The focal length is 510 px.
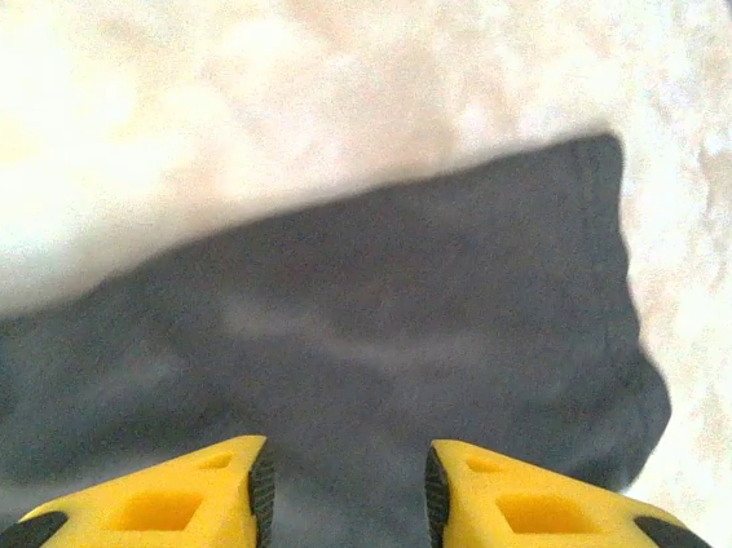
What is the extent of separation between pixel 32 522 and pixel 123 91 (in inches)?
5.13

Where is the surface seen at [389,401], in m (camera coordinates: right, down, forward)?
(0.009, 0.050, 0.199)

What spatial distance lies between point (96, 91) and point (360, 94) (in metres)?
0.087

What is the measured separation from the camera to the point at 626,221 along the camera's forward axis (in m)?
0.248

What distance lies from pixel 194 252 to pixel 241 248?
0.015 metres

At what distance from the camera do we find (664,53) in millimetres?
250

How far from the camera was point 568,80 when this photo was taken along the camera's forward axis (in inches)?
8.89

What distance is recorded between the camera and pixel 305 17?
0.174m

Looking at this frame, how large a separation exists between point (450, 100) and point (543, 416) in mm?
146

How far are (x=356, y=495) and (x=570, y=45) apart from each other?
0.210 metres

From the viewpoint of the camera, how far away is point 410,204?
197mm

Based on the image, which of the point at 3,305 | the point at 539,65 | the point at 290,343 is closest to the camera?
the point at 3,305

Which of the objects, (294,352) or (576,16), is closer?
(294,352)

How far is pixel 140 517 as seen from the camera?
70 millimetres

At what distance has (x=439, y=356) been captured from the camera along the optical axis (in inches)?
8.17

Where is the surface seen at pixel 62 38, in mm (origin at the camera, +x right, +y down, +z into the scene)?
(-88, -69, 144)

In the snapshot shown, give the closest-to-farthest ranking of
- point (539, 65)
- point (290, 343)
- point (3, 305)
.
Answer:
point (3, 305) → point (290, 343) → point (539, 65)

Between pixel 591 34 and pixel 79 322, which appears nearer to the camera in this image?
pixel 79 322

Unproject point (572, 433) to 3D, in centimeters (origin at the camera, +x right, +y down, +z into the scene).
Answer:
(9.8, 7.6, 24.3)

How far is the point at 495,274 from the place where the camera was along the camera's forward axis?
0.711 ft

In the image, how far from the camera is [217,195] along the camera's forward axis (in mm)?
166

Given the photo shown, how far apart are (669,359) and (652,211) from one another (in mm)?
79
